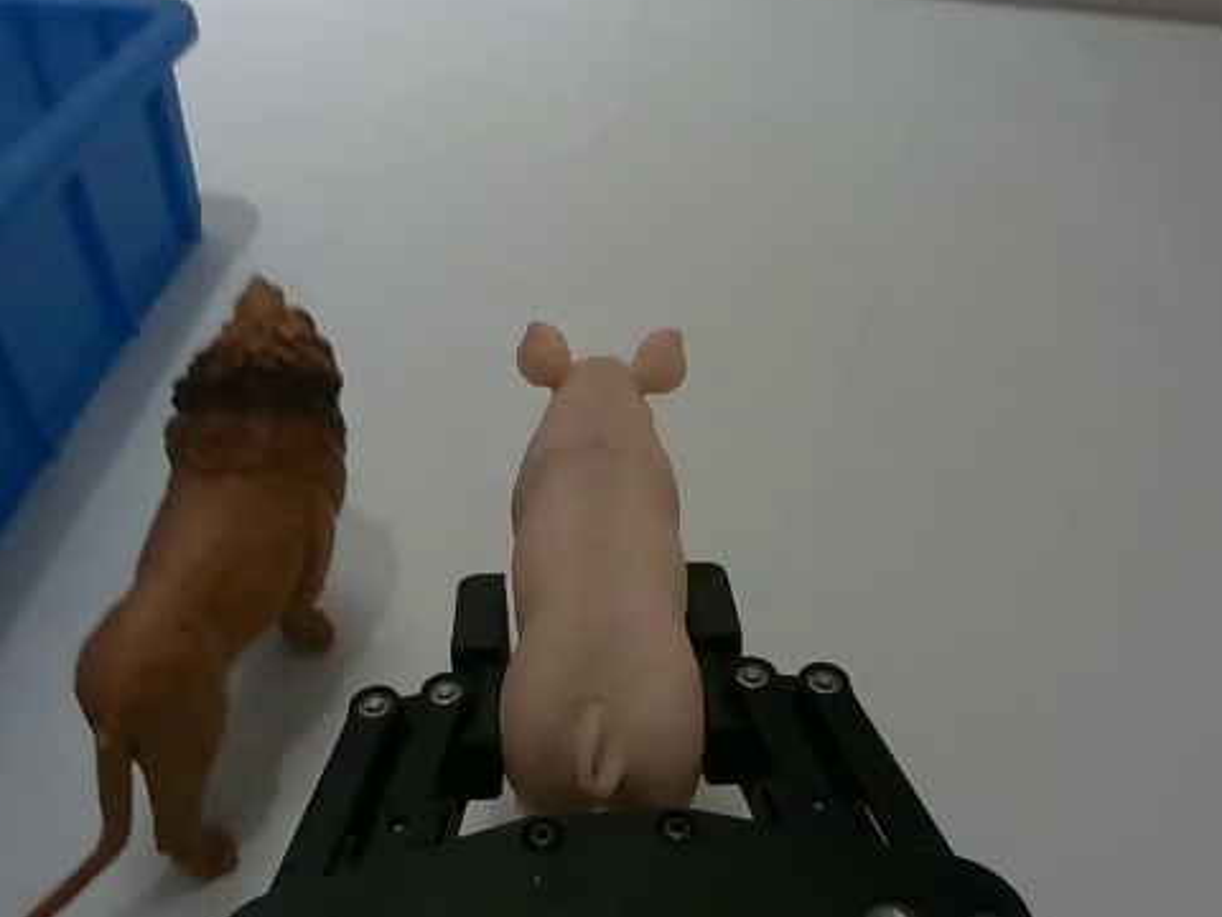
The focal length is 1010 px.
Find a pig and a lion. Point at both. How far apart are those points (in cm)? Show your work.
Pig: at (589, 497), depth ≈ 15.7 cm
Lion: at (222, 548), depth ≈ 17.2 cm
Gap across the image ≈ 6.4 cm
Depth gap = 17.2 - 15.7 = 1.5 cm
Distance = sqrt(gap across the image^2 + depth gap^2) = sqrt(6.4^2 + 1.5^2) = 6.6 cm
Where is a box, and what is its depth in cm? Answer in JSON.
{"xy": [6, 281], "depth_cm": 21.8}
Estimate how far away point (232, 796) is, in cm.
19.1
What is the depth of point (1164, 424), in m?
0.28
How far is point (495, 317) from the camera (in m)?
0.30
